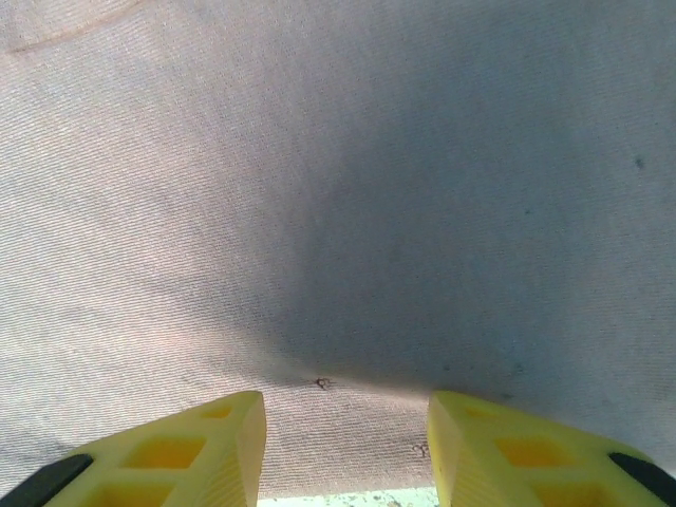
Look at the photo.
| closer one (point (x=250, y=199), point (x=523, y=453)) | point (x=523, y=453) |
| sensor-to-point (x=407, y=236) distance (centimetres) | 9.1 |
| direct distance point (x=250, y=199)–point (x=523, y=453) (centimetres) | 7.5 |
